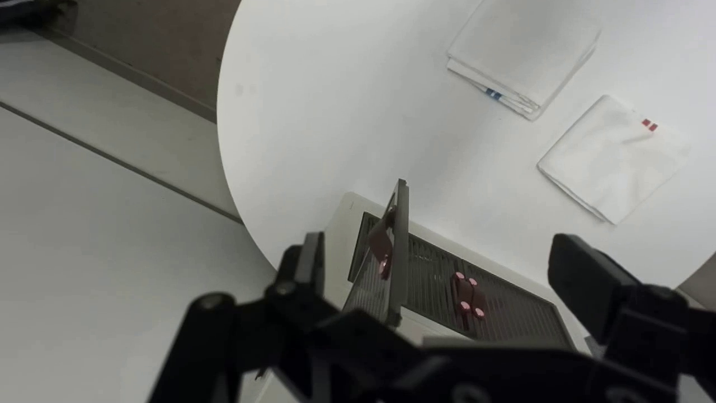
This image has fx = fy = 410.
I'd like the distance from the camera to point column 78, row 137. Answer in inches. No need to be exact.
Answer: 42
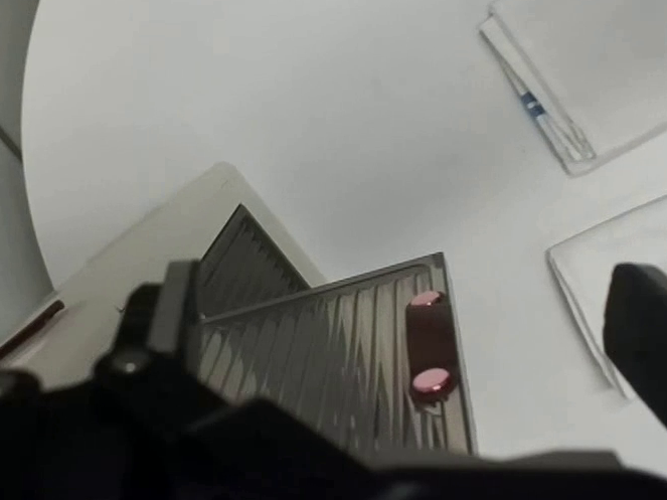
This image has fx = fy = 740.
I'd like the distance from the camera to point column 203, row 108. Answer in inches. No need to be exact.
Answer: 29
